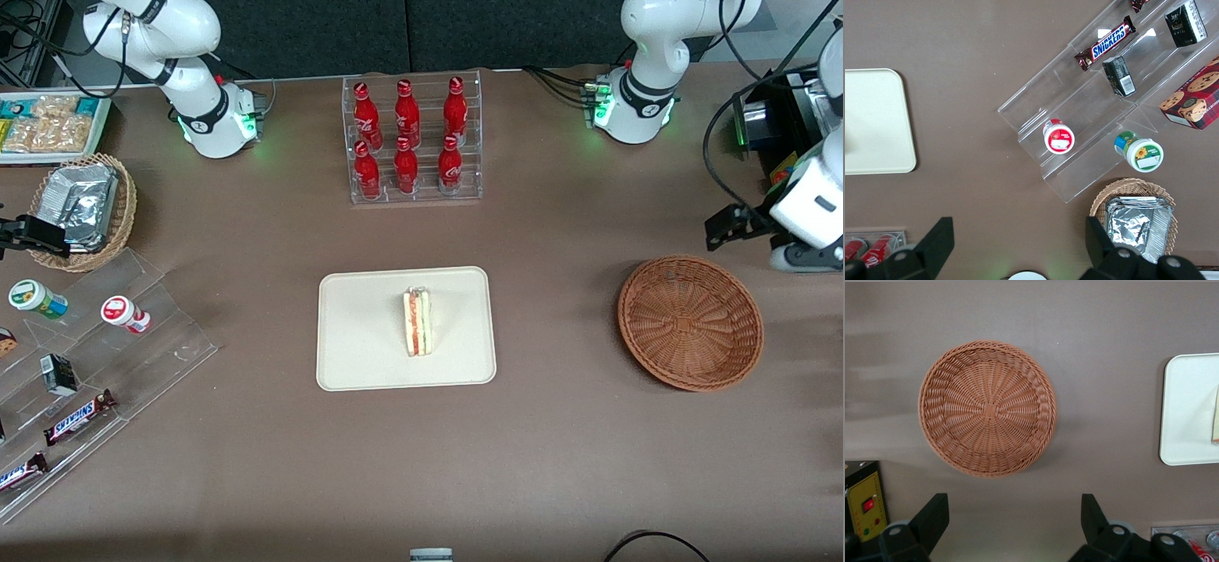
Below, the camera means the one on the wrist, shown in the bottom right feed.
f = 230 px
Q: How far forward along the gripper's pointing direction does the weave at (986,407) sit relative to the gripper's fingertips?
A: 36.4 centimetres.
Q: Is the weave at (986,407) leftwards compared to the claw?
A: Yes.
